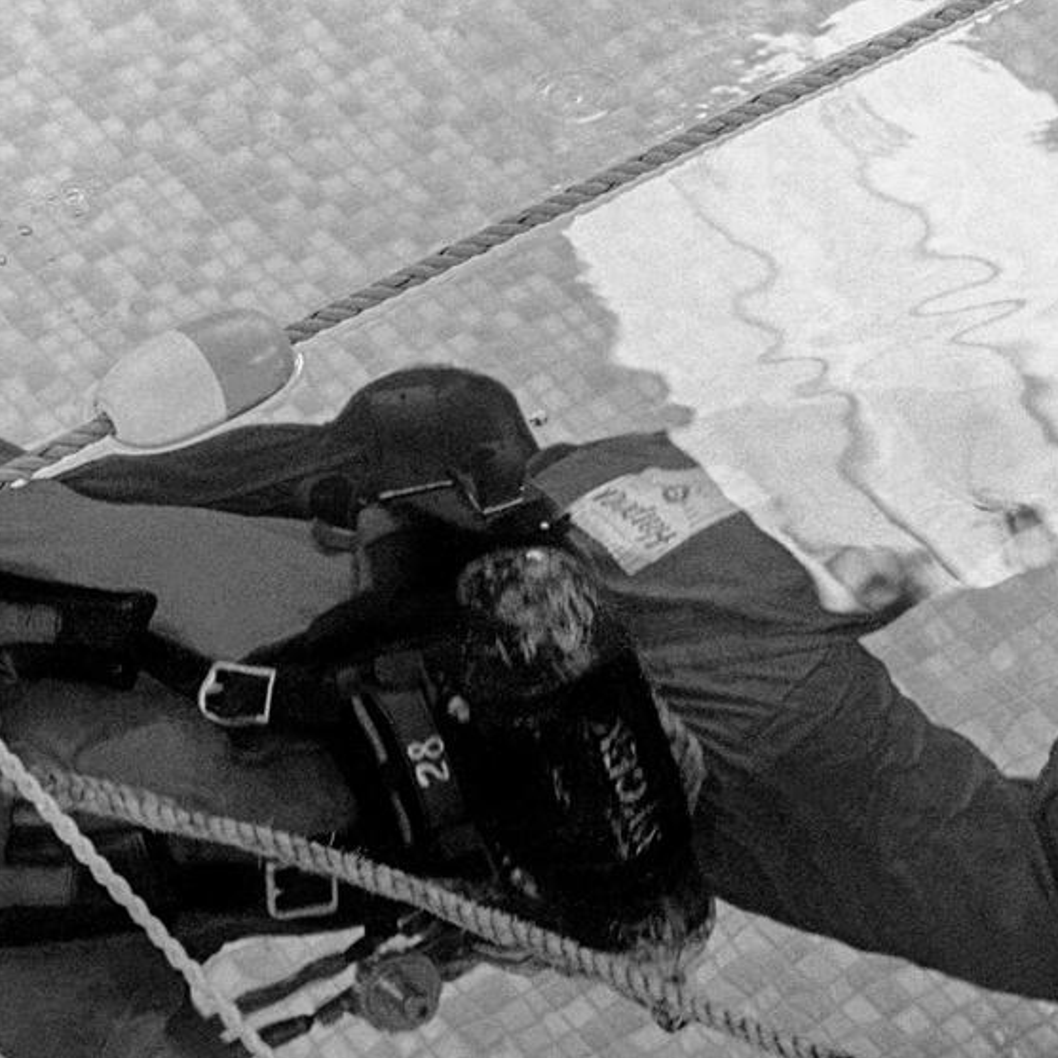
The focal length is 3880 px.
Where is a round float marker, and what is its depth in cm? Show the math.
Position in the image: (196, 378)
Edge pixels: (107, 416), (285, 339)
Apparent span = √((285 − 107)² + (416 − 339)²) = 194 px
Real span ≈ 14.1 cm
Distance = focal length × real span / apparent span = 3880 × 14.1 / 194 = 282.0 cm
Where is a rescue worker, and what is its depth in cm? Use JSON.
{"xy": [692, 631], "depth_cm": 281.1}
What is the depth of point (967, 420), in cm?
307.9
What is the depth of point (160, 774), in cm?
264.6
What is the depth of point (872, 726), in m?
2.842
